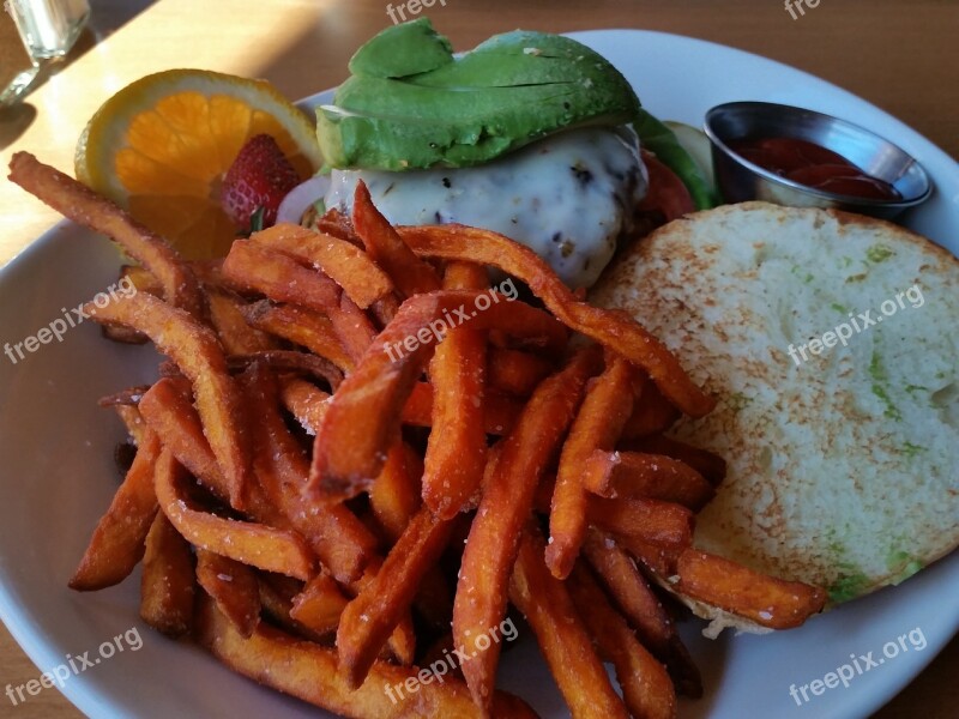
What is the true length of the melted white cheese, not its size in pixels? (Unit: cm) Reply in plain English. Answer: In real life, the melted white cheese is about 8.7 cm long.
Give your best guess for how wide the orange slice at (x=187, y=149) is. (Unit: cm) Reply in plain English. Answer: The true width of the orange slice at (x=187, y=149) is 7.3 cm.
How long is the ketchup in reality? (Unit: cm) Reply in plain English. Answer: In real life, the ketchup is about 5.6 cm long.
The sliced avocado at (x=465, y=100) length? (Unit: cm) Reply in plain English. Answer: In the real world, the longest dimension of the sliced avocado at (x=465, y=100) is about 8.6 cm.
